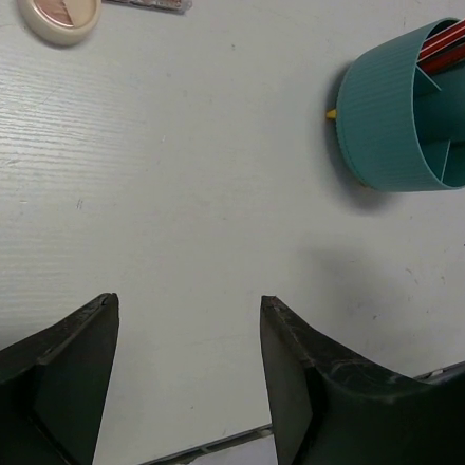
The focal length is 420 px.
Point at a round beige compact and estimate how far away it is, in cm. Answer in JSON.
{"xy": [63, 21], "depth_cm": 25.7}
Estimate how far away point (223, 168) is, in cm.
35.0
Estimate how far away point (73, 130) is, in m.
0.280
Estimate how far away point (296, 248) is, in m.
0.405
